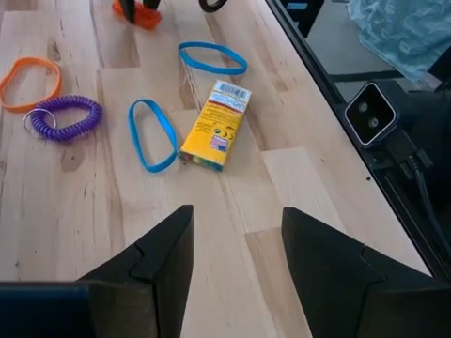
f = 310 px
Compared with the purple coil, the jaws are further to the right in the image.
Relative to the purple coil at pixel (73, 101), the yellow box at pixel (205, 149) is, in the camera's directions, 0.11 meters right, 0.04 meters down and 0.02 meters back.
